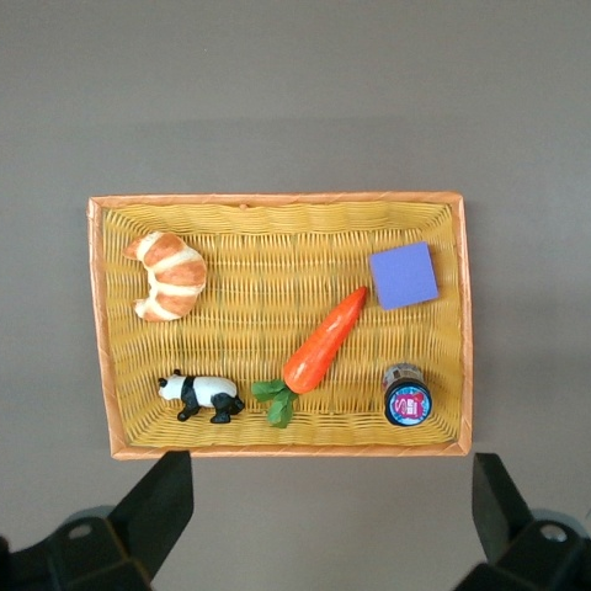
### I'm trying to aim at the basket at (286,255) — tell me the sideways and up/down shift. [m]
Go 0.079 metres to the left and 0.080 metres up.

### What's the z-distance of the basket from the camera (m)?
0.557 metres, roughly.

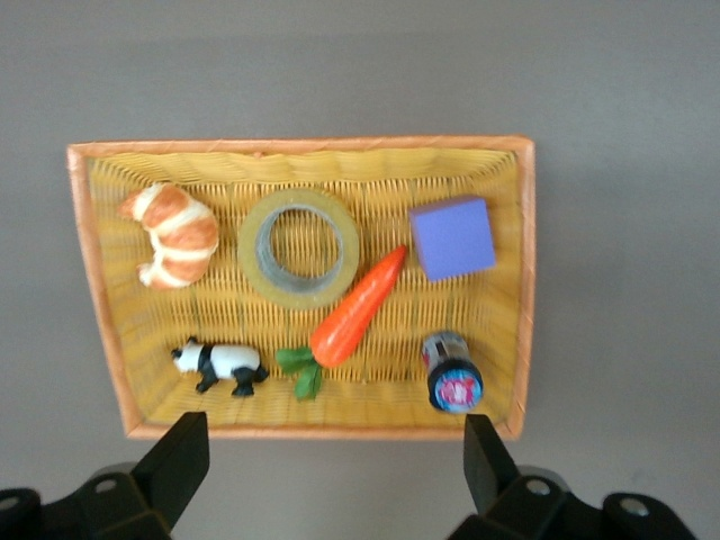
### I'm trying to aim at the tape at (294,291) — tell me the sideways and up/down shift. [m]
Go 0.054 metres to the left and 0.025 metres up.

### What's the z-distance of the basket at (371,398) from the camera (m)?
0.459 metres, roughly.

